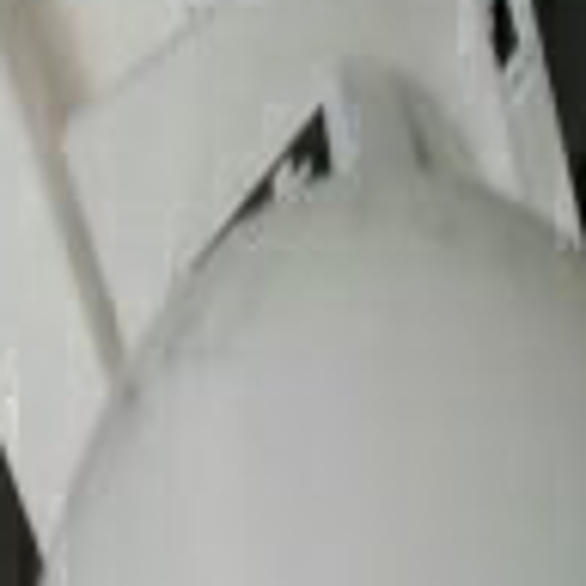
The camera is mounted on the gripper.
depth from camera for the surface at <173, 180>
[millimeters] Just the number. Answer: 131
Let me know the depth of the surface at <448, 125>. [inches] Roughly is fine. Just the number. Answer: 5
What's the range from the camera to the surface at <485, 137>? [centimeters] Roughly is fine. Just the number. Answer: 13
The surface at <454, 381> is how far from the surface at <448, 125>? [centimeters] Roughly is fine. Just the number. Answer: 6
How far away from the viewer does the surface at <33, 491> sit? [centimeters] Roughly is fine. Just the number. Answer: 18
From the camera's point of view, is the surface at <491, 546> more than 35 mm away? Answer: Yep
